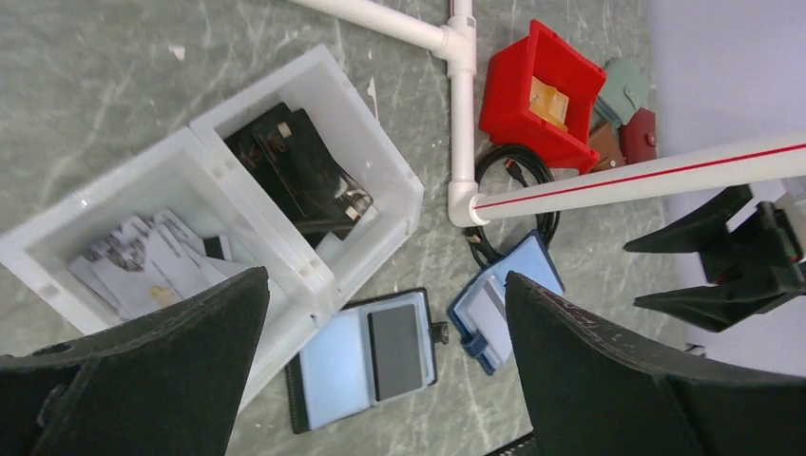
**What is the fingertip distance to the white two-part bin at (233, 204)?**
Approximately 166 millimeters.

